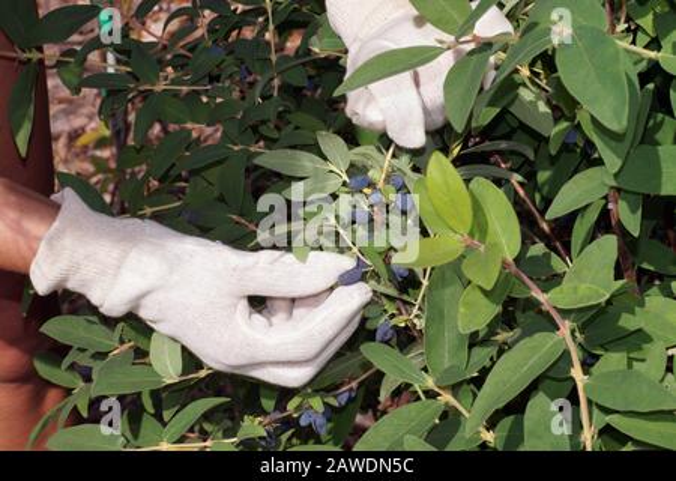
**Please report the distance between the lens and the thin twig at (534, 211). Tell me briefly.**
The thin twig at (534, 211) sits 118.4cm from the camera.

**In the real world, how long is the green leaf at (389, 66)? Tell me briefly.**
The longest measurement of the green leaf at (389, 66) is around 6.3cm.

